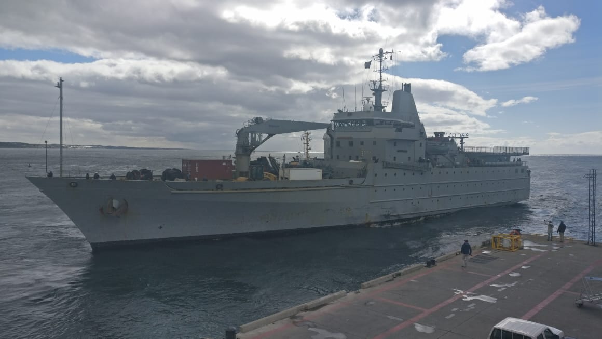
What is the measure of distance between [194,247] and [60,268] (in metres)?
6.94

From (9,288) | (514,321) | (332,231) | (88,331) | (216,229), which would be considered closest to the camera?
(514,321)

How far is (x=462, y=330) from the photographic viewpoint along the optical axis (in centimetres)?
959

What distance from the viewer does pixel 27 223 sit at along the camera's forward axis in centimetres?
3083

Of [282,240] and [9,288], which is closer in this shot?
[9,288]

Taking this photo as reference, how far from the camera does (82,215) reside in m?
21.0

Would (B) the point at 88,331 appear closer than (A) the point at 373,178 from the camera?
Yes

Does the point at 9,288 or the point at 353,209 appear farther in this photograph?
the point at 353,209

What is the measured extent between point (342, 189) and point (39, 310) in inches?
740

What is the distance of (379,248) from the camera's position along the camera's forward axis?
2422 cm

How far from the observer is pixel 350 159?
108 feet

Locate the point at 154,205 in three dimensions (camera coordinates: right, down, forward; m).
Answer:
(-8.57, 2.13, 21.78)

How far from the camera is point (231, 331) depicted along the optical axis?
8.30 meters

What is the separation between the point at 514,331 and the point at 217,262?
51.4 feet

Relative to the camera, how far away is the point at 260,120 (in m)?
27.9

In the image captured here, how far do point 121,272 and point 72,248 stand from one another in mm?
6980

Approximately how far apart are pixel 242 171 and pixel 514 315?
19392mm

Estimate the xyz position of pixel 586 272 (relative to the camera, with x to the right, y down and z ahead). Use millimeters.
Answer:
(11287, 4067, 14703)

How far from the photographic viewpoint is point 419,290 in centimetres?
1254

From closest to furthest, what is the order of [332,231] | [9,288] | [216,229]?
[9,288], [216,229], [332,231]

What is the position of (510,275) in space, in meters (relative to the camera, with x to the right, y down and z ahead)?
(8.10, 4.08, 14.33)

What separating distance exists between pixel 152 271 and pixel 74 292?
355 centimetres

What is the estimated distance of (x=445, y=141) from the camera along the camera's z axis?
133ft
